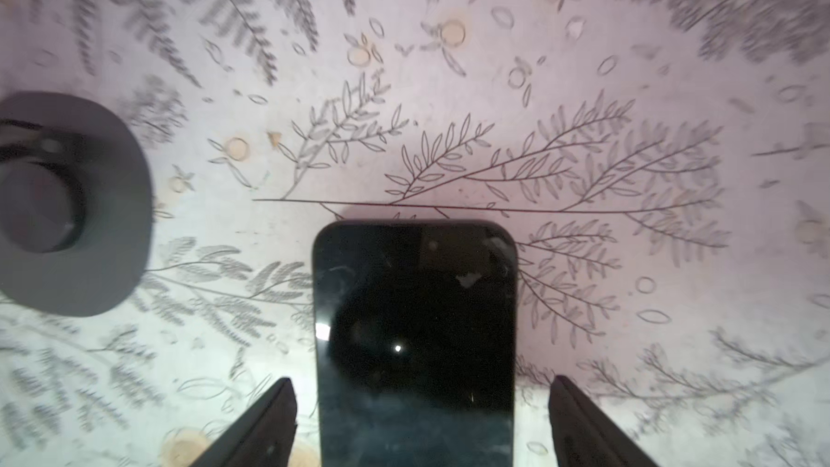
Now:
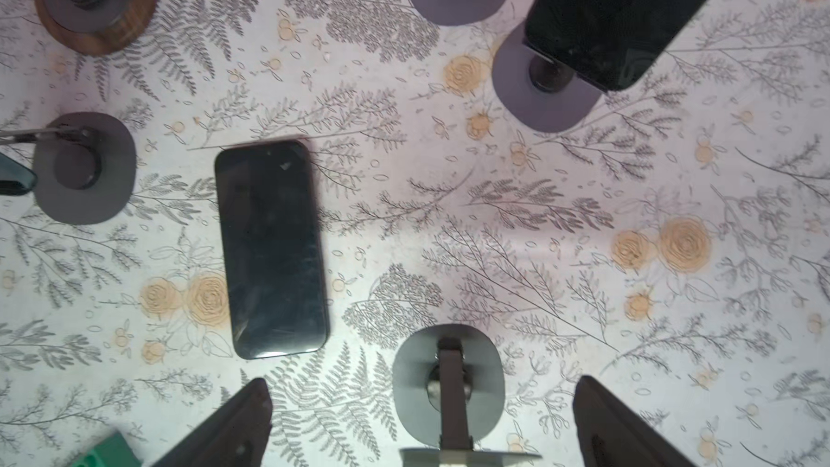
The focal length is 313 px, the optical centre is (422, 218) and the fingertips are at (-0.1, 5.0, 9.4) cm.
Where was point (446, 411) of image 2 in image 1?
out of view
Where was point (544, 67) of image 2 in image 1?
out of view
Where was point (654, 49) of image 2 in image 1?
out of view
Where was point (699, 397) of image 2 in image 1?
out of view
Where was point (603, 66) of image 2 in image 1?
out of view
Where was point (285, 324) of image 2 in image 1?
out of view
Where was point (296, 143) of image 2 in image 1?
[490, 227]
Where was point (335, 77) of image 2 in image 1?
[587, 80]
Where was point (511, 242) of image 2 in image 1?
out of view
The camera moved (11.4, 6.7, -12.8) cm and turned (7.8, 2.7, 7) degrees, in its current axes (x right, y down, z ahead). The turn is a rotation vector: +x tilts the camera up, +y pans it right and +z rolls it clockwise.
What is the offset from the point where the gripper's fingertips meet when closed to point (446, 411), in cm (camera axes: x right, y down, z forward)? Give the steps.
Same point in image 1: out of view, so can't triangulate
Estimated depth ≈ 18.4 cm
Right of the camera ≈ 1.4 cm
Down from the camera ≈ 10.7 cm
Offset = (right, down, depth) - fingertips = (1.4, 10.7, 18.4) - (-0.1, 5.0, 9.4) = (1.5, 5.7, 9.0) cm
Would closing now pinch that exact spot? no
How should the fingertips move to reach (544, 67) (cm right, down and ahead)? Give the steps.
Same point in image 1: out of view, so can't triangulate
Estimated depth ≈ 23.3 cm
Right of the camera ≈ 9.1 cm
Down from the camera ≈ -10.5 cm
Offset = (right, down, depth) - fingertips = (9.1, -10.5, 23.3) - (-0.1, 5.0, 9.4) = (9.2, -15.5, 13.9) cm
Would closing now pinch that exact spot? no
